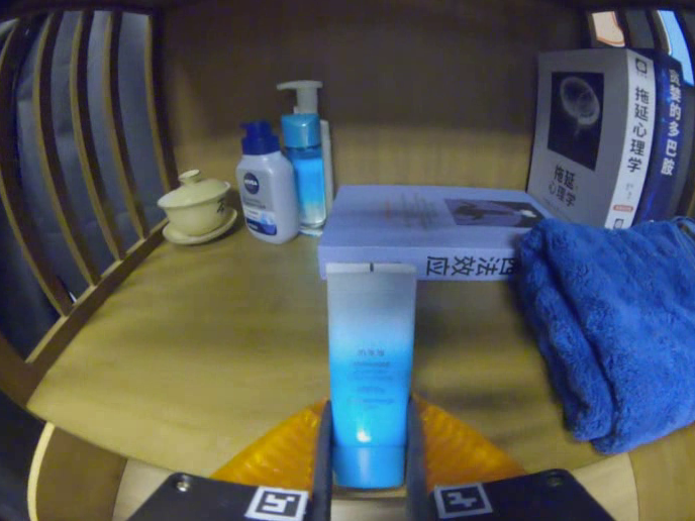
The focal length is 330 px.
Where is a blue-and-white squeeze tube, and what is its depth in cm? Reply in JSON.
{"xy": [371, 357], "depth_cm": 12.3}
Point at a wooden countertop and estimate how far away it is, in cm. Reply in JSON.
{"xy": [201, 348], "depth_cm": 20.5}
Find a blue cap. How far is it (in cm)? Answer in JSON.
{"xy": [261, 143], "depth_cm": 26.7}
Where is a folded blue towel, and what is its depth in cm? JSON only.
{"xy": [629, 326], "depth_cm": 12.9}
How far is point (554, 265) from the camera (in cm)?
18.8
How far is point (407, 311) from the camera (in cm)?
12.3
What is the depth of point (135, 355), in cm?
19.4
